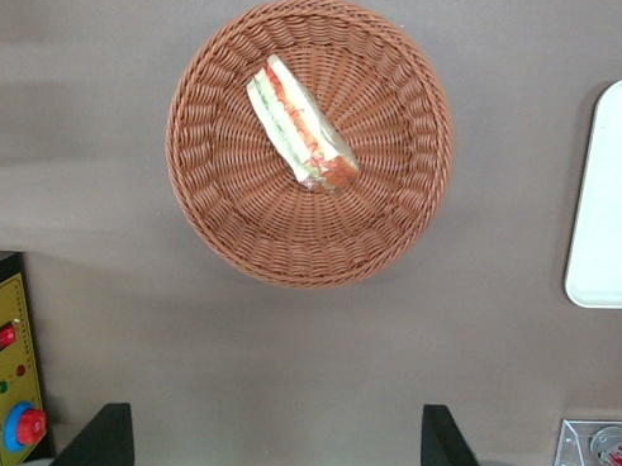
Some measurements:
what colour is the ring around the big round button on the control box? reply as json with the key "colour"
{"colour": "blue"}
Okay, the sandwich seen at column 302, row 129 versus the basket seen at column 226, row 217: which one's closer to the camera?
The sandwich.
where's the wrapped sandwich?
the wrapped sandwich is in the wicker basket.
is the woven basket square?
no, it's round
